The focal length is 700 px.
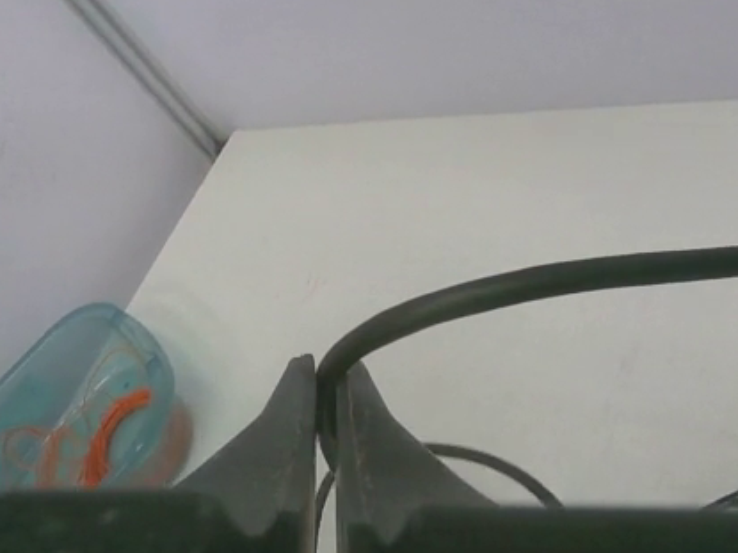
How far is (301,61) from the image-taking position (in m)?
0.786

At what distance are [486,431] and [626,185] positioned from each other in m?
0.248

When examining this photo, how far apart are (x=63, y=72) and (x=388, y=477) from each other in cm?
86.1

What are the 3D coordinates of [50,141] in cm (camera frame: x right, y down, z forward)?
(-38.0, -16.2, 81.3)

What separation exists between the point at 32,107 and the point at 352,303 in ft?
1.482

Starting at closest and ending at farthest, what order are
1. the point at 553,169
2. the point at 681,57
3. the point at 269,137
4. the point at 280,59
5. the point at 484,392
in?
the point at 484,392 < the point at 681,57 < the point at 553,169 < the point at 280,59 < the point at 269,137

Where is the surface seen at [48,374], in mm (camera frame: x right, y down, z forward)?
(-356, 109, 748)

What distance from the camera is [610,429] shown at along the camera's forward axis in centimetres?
49.1

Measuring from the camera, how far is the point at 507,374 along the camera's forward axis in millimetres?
554

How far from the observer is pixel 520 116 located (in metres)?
0.719

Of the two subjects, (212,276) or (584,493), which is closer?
(584,493)

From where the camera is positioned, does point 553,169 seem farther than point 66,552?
Yes

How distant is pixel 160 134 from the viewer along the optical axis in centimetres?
93.9

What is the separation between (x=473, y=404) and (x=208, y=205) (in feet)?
1.604

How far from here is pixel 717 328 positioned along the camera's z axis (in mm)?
499

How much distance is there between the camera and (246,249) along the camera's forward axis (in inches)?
31.58

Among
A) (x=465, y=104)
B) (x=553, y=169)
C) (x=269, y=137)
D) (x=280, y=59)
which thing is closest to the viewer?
(x=553, y=169)

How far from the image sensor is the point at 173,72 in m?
0.898

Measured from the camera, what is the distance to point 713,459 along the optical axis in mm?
449

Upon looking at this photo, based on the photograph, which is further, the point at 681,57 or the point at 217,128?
the point at 217,128

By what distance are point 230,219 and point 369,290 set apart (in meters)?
0.260

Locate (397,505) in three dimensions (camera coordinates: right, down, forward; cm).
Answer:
(0.3, 2.5, 7.5)

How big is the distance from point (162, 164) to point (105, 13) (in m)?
0.203
